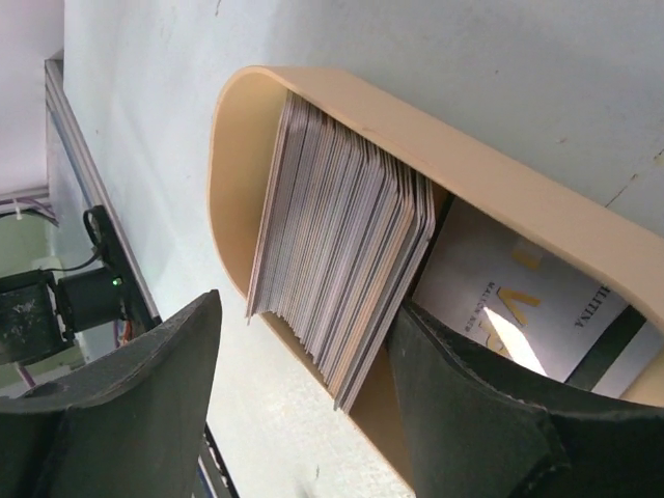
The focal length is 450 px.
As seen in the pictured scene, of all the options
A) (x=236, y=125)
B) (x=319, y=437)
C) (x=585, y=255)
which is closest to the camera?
(x=585, y=255)

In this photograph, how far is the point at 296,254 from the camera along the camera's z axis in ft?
0.568

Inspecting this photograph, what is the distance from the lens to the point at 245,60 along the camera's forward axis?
9.20 inches

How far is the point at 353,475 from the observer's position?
0.832 ft

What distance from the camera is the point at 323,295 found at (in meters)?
0.166

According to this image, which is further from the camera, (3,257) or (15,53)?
(3,257)

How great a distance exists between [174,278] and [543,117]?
1.101ft

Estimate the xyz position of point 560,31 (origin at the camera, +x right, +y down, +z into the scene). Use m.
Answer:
(0.062, -0.059, 0.124)

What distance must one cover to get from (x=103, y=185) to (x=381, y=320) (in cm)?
45.6

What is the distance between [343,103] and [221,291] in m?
0.217

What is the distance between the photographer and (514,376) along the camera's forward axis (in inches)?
3.21

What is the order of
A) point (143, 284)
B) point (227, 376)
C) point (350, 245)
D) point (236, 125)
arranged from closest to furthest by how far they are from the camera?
point (350, 245) < point (236, 125) < point (227, 376) < point (143, 284)

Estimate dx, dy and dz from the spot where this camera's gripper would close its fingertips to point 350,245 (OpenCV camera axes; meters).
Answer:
(0.016, -0.018, 0.002)

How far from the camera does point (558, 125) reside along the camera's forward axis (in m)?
0.131

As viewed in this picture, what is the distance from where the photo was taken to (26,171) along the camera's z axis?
69.9cm

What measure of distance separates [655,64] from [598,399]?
0.293ft

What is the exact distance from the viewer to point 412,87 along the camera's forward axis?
0.535ft

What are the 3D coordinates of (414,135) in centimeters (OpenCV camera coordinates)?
(2.4, -3.3, 13.1)

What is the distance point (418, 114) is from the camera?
0.149 meters

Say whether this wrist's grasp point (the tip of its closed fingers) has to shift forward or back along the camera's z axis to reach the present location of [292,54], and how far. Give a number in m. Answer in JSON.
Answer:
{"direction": "forward", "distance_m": 0.056}

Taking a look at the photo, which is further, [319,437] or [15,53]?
[15,53]

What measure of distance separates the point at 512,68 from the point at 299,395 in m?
0.215

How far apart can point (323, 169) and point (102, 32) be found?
13.43 inches

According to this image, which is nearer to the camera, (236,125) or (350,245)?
(350,245)

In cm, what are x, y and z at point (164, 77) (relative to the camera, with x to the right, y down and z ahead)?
(-11.9, -12.1, 30.9)

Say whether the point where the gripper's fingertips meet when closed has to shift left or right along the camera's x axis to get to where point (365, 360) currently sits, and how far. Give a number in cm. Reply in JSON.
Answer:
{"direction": "right", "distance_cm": 2.1}

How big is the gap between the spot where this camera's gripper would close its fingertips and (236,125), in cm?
8.7
